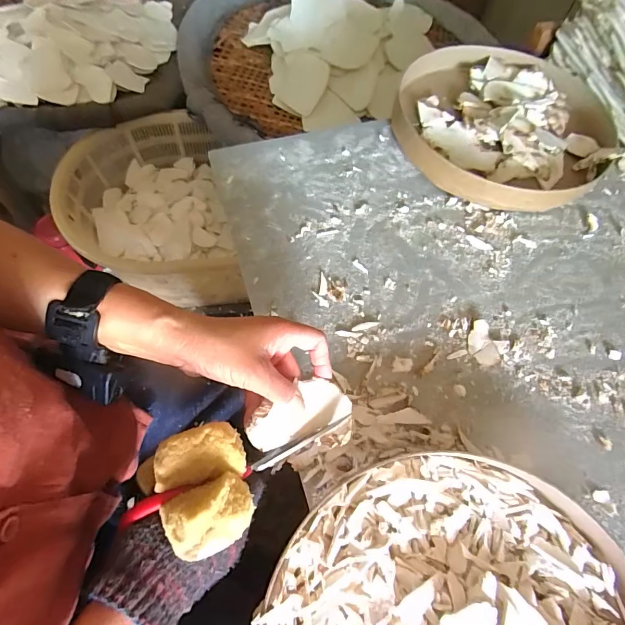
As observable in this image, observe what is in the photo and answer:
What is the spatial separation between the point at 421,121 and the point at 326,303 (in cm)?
30.7

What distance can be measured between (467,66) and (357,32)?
53.3 centimetres

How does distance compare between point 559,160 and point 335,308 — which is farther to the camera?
point 559,160

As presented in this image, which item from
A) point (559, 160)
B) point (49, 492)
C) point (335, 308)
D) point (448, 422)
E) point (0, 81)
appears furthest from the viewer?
point (0, 81)

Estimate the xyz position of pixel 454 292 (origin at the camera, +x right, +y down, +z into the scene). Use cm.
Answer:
(16.5, -2.3, 46.0)

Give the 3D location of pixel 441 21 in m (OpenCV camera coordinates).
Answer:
(0.395, -0.888, 1.229)

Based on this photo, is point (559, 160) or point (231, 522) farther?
point (559, 160)

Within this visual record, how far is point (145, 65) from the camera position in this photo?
1037 millimetres

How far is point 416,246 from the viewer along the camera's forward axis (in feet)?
1.597

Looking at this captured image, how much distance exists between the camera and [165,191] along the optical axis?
1.004 m

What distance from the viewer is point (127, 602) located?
0.759 feet

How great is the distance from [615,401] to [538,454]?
106 mm

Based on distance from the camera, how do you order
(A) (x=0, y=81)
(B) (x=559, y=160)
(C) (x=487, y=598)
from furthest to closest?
(A) (x=0, y=81), (B) (x=559, y=160), (C) (x=487, y=598)

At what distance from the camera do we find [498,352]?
42.6cm

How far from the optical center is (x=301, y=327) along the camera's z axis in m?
0.335

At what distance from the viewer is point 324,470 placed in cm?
36.0

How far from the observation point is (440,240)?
0.491m

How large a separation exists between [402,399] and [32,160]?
4.382 feet

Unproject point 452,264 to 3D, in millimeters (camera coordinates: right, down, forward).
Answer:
(168, -57, 477)

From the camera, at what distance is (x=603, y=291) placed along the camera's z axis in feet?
1.552

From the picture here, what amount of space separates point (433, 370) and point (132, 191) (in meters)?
0.919

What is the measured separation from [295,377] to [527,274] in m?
0.319

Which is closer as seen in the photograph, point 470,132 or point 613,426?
point 613,426
